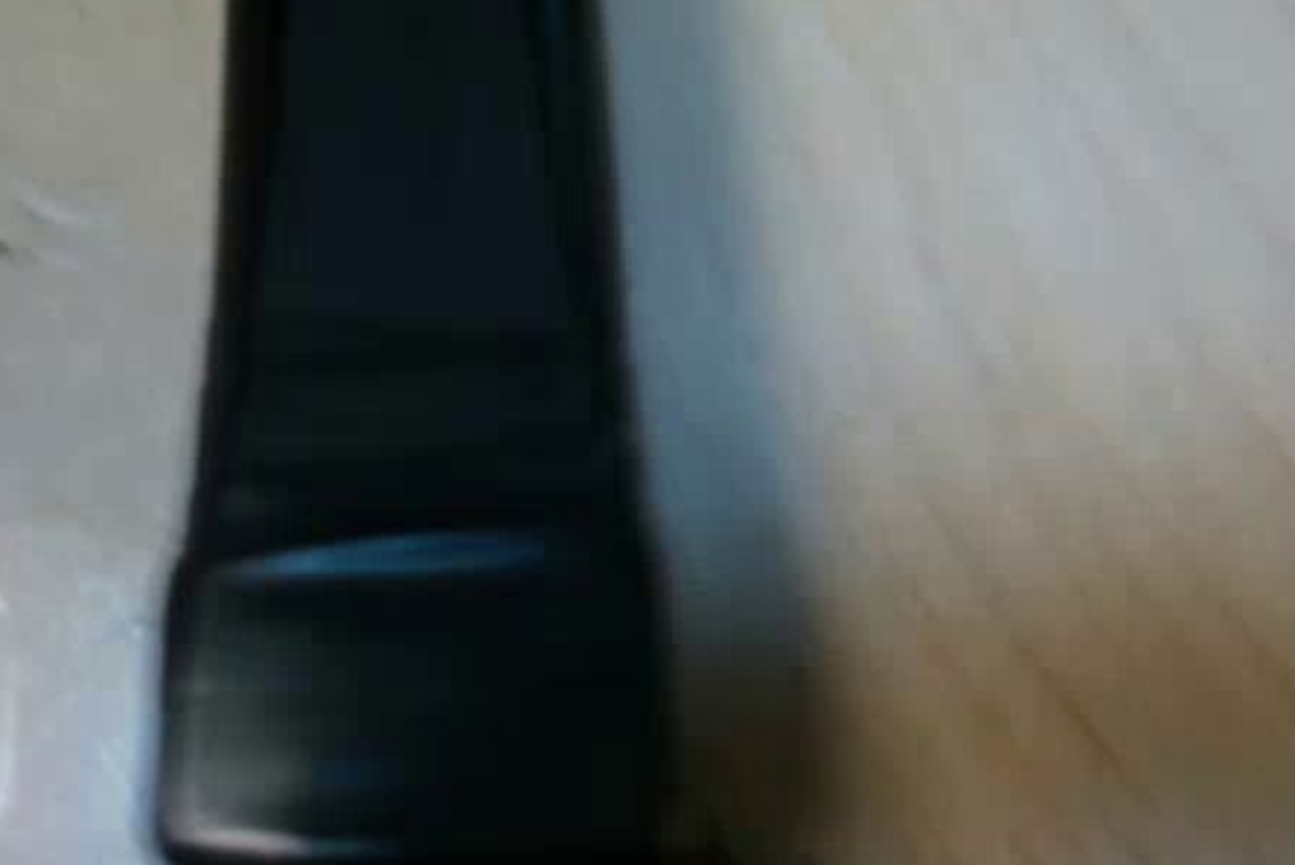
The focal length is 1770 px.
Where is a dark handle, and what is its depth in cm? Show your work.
Pixel: (414, 674)
Endpoints: (208, 377), (618, 377)
Apparent span = 618 - 208 = 410 px
Physical span ≈ 2.2 cm
Distance from the camera = focal length * physical span / apparent span = 1770 * 2.2 / 410 = 9.5 cm
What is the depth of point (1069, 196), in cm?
13.1
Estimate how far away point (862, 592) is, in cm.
12.9
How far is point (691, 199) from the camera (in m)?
0.132
